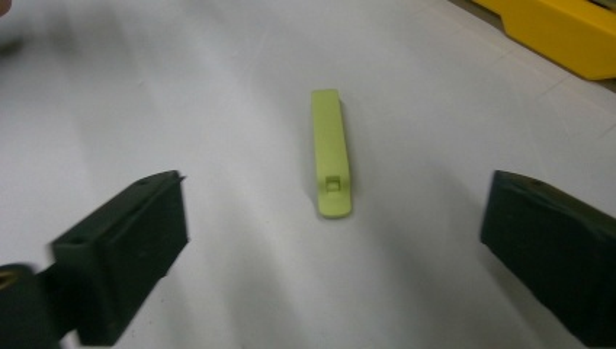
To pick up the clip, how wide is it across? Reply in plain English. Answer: The clip: about 1.3 cm.
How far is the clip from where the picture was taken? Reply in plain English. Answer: The clip sits about 13.2 cm away.
